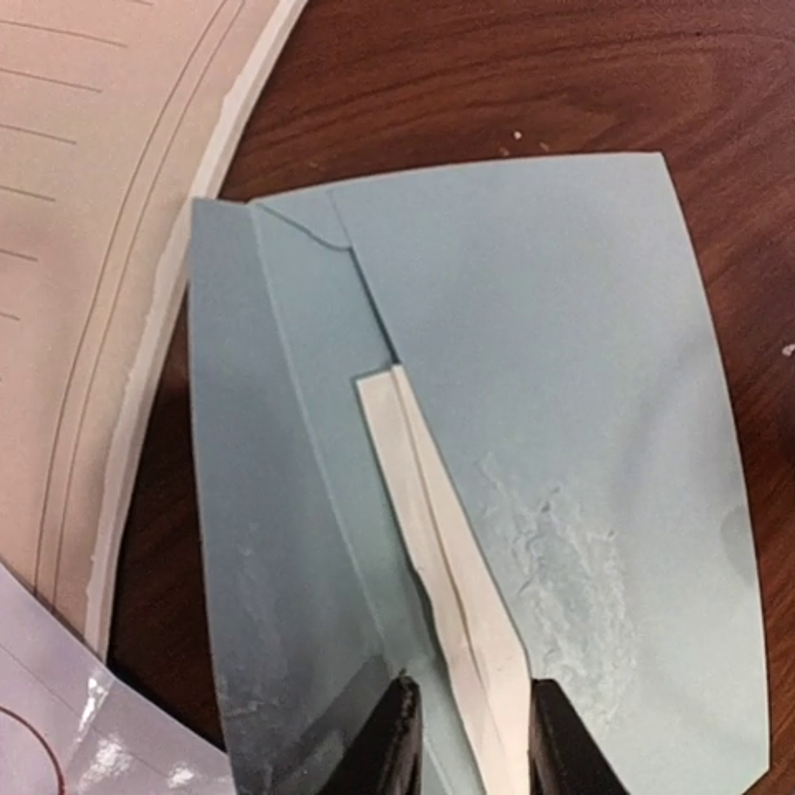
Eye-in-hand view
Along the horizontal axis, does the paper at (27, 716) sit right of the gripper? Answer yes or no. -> No
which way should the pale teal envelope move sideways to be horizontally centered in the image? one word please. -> left
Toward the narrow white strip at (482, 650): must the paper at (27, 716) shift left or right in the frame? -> right
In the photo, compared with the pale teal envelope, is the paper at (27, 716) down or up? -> down
